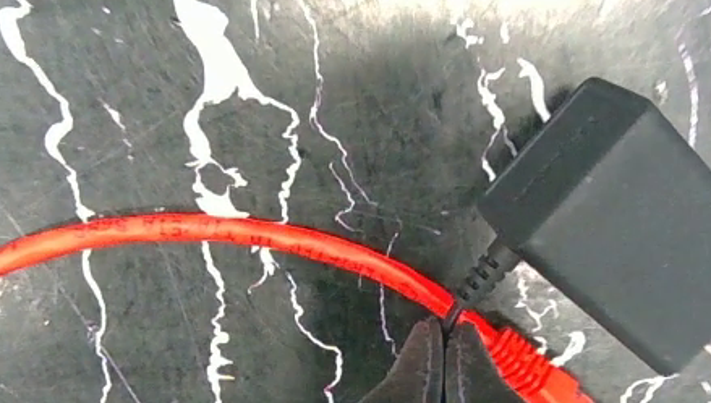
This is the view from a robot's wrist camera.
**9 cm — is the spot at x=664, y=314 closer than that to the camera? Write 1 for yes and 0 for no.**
0

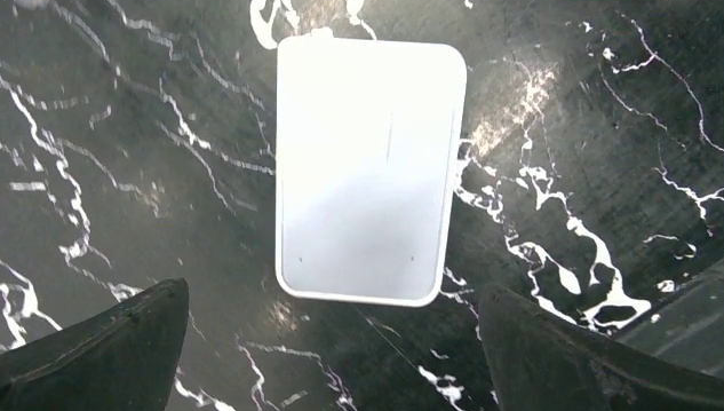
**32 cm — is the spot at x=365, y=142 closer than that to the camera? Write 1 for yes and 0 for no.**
1

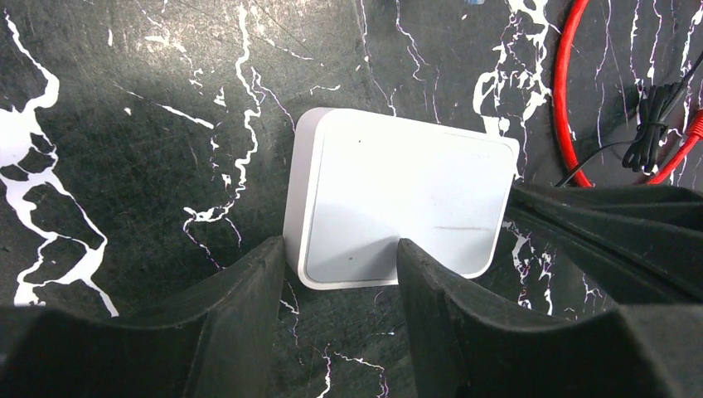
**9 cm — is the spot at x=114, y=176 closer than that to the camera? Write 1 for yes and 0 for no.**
0

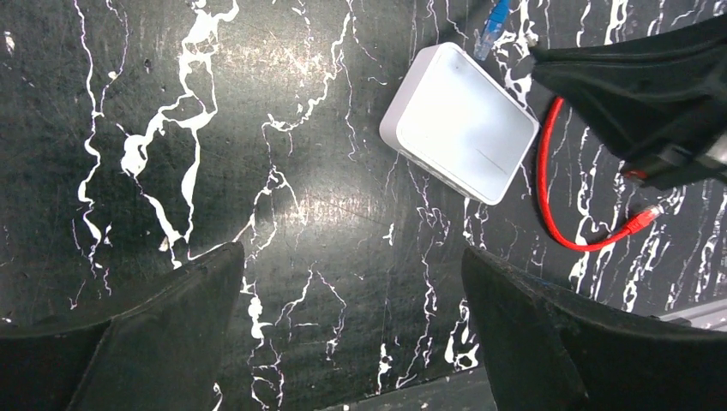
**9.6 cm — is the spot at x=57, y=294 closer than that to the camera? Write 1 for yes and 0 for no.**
0

